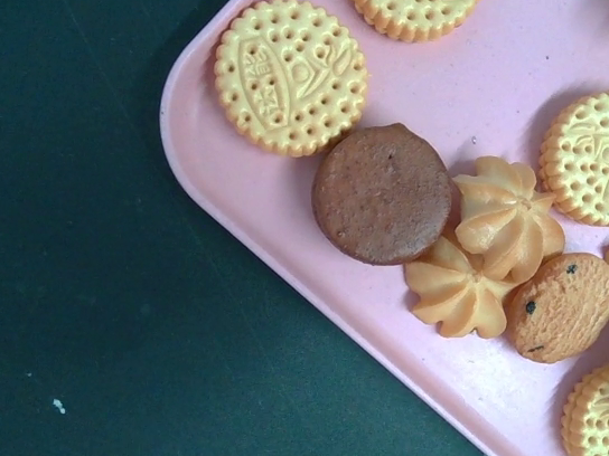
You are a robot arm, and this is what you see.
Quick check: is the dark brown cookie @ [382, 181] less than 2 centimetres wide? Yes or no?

No

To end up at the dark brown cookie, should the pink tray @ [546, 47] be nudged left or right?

Left

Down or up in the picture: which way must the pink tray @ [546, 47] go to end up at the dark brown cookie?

Down

